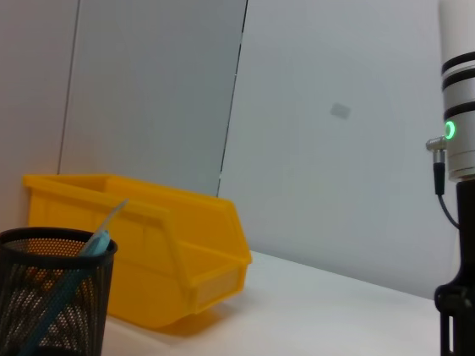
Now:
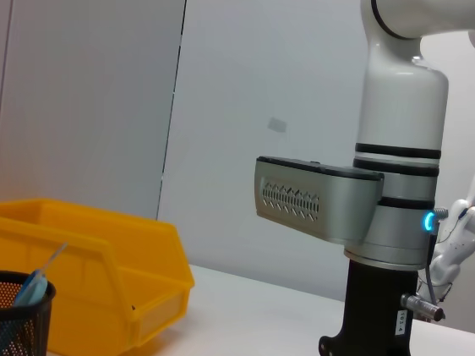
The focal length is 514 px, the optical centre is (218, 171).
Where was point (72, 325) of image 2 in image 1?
[132, 290]
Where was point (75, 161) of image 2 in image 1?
[139, 141]
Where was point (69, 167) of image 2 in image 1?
[133, 146]
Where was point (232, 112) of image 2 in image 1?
[294, 97]
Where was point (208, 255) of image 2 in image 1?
[266, 242]
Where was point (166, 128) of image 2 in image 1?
[227, 114]
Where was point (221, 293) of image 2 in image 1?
[279, 278]
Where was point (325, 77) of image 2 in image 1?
[393, 60]
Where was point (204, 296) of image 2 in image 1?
[262, 279]
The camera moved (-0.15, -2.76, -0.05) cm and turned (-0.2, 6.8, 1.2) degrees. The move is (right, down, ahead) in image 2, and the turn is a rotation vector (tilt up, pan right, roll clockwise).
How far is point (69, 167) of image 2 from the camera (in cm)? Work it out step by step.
In image 1: (133, 146)
Lens distortion: small
Corrected for the turn = (133, 146) rotated by (0.2, -6.8, -1.2) degrees = (68, 146)
Parallax in y = 146 - 167 = -21 px
Pixels from centre = 146 - 171 = -25 px
Depth = (focal length * move down - pixels from centre * move ahead) / parallax = (514 * (-2.76) - (-25) * (-0.05)) / (-21) = (-1418.64 - 1.25) / (-21) = -1419.89 / (-21) = 67.6 cm
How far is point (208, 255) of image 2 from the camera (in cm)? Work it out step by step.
In image 1: (266, 242)
Lens distortion: small
Corrected for the turn = (266, 242) rotated by (0.2, -6.8, -1.2) degrees = (206, 239)
Parallax in y = 239 - 255 = -16 px
Pixels from centre = 239 - 171 = 68 px
Depth = (focal length * move down - pixels from centre * move ahead) / parallax = (514 * (-2.76) - 68 * (-0.05)) / (-16) = (-1418.64 - (-3.4)) / (-16) = -1415.24 / (-16) = 88.5 cm
